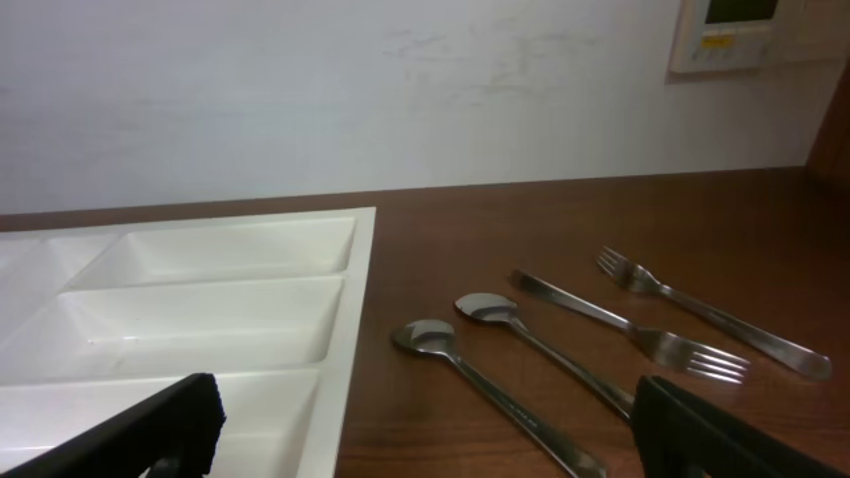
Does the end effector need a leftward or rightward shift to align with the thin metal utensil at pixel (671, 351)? right
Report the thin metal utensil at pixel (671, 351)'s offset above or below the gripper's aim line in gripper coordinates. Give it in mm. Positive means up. -140
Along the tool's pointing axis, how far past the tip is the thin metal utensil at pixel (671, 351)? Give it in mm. 186
